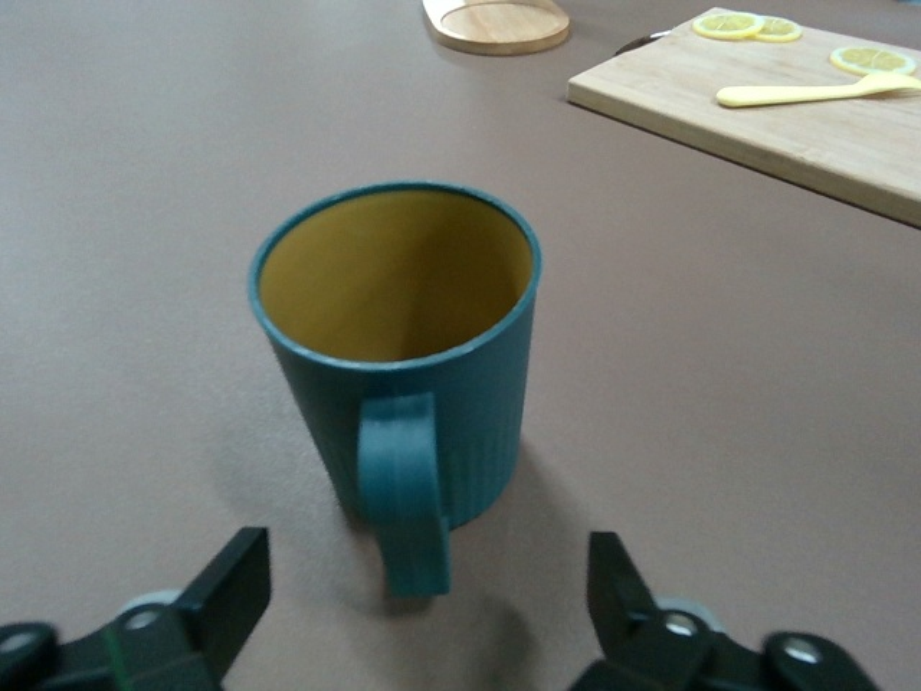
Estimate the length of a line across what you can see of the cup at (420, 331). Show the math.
True size ≈ 11.7 cm
Opposite edges: (356, 189), (496, 498)
Apparent size = √((496 − 356)² + (498 − 189)²) = 339 px
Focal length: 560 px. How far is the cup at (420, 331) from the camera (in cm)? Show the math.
Distance from the camera = focal length × true size / apparent size = 560 × 11.7 / 339 = 19.3 cm
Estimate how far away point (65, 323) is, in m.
0.28
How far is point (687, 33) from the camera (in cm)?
49.5
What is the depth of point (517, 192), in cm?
35.5
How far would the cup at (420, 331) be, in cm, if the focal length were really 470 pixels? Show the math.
Distance from the camera = focal length × true size / apparent size = 470 × 11.7 / 339 = 16.2 cm
